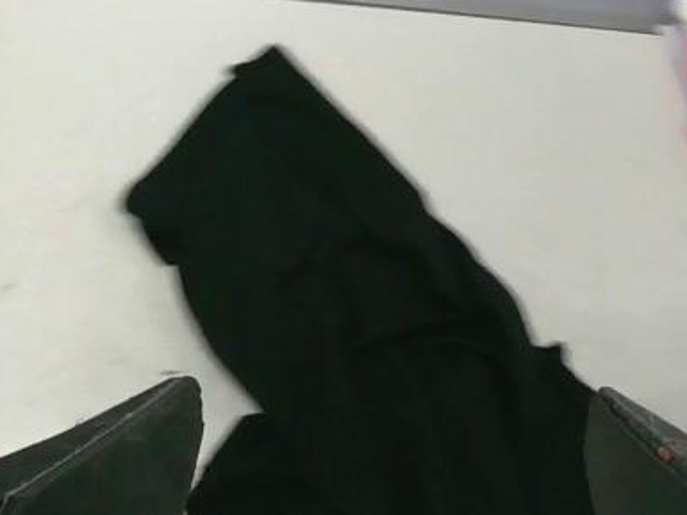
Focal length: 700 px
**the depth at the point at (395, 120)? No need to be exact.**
about 64 cm

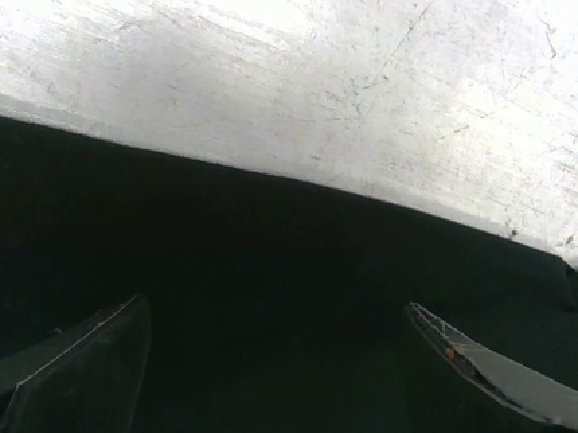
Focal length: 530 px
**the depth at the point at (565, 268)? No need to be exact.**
about 19 cm

